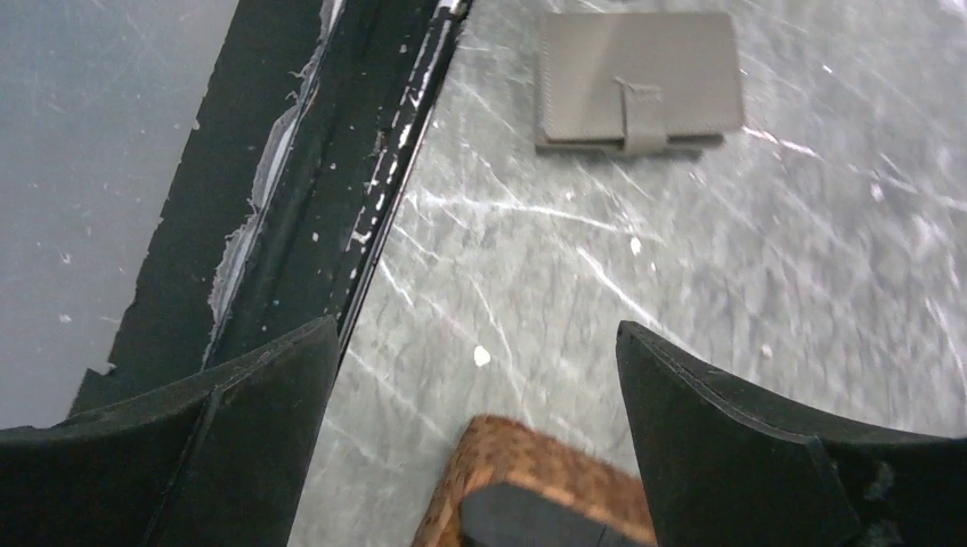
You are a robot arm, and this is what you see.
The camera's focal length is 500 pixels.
How far forward of the tool tip is the card holder at pixel <635, 79>, along the tool axis? Report lengths in centimetres. Roughly is fine. Answer: ~16cm
left/right distance from the fingertips to the card holder at pixel <635, 79>
Report lengths in centimetres. Roughly is fine. Answer: 8cm to the right
gap between jaw tips and the brown wicker tray at pixel <509, 455>? Report lengths in centimetres. Roughly is fine. Answer: ~9cm
